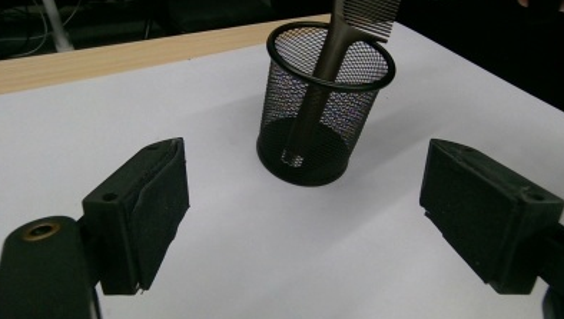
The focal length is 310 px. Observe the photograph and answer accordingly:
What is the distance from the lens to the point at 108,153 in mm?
248

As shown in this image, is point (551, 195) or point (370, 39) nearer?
point (551, 195)

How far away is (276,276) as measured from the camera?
0.200 meters

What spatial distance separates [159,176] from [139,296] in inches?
5.26

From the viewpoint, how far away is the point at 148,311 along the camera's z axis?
0.175 m

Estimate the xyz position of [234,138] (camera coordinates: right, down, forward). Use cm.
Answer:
(-4.3, -2.0, 28.3)

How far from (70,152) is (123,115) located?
56 millimetres

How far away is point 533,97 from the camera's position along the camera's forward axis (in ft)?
1.409

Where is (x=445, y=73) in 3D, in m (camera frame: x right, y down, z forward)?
(0.235, -0.123, 0.439)

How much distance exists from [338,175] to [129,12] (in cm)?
199.5

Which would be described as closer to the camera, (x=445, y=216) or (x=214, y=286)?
(x=445, y=216)

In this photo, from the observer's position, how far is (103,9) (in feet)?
5.804

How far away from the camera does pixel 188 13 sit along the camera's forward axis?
3.038ft

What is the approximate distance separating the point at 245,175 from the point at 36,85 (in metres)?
0.250

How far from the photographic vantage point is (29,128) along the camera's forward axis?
0.253 meters

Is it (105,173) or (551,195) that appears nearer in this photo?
(551,195)

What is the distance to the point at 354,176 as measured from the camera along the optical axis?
272mm

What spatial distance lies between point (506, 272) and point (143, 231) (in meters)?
0.086

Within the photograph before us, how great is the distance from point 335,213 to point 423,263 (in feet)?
0.233

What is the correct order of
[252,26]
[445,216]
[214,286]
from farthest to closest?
[252,26] > [214,286] > [445,216]

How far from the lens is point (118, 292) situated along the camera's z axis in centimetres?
7.3

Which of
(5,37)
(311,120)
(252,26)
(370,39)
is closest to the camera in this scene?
(311,120)

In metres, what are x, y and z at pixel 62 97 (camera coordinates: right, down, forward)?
(-0.201, -0.056, 0.283)
